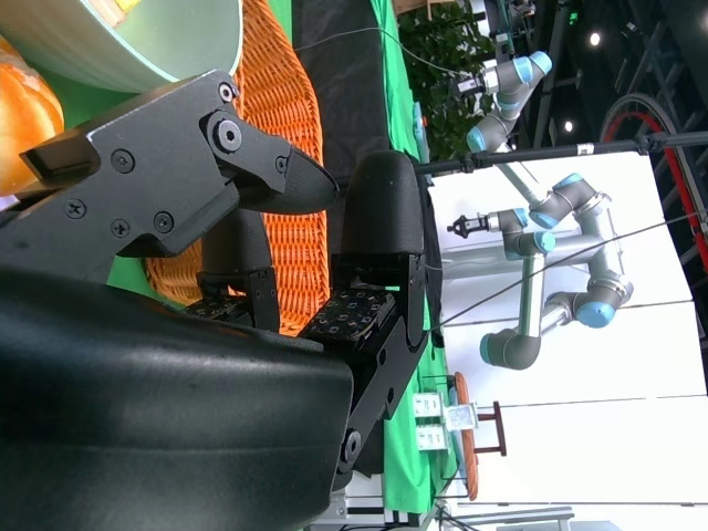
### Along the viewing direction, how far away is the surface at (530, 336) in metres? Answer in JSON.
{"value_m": 1.42}

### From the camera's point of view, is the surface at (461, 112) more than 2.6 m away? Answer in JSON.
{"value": true}

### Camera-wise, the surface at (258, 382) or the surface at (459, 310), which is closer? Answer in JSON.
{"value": "surface at (258, 382)"}

